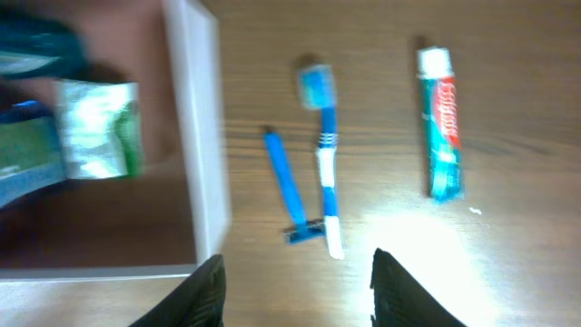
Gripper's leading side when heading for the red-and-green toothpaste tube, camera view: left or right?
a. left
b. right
b
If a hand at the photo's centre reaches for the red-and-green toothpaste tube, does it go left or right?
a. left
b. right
b
